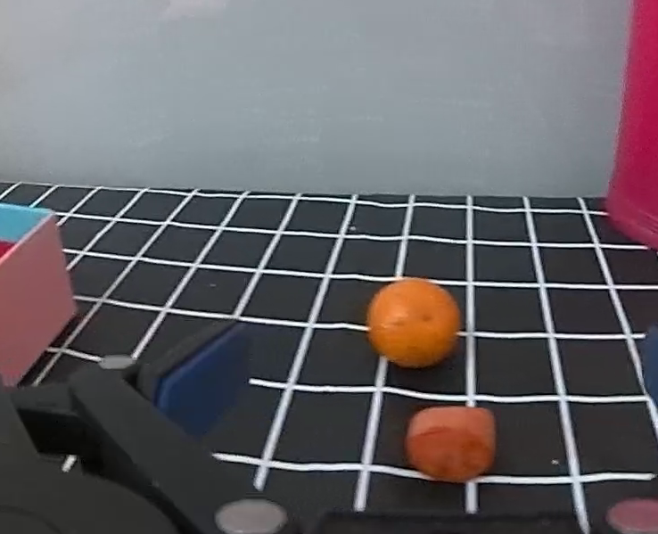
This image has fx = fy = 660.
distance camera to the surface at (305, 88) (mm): 456
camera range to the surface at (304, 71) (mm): 451
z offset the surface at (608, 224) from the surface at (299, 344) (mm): 88
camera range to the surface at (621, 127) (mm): 384
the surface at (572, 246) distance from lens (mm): 378
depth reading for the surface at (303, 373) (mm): 293
